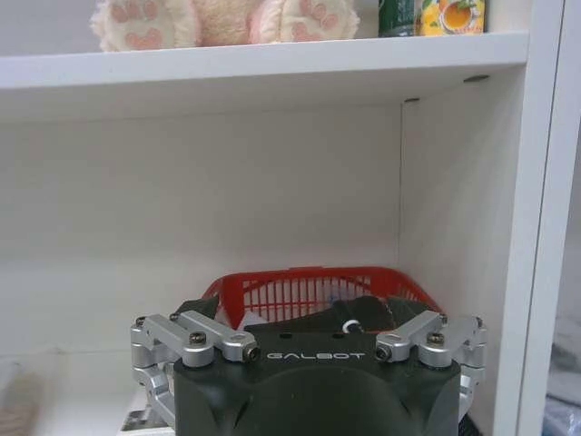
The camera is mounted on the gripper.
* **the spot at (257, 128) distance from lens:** 0.46 m
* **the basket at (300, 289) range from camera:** 0.49 m
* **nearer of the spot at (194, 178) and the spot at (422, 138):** the spot at (422, 138)
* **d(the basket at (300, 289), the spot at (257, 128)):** 0.22 m
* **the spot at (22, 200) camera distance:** 0.47 m
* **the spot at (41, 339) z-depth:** 0.52 m
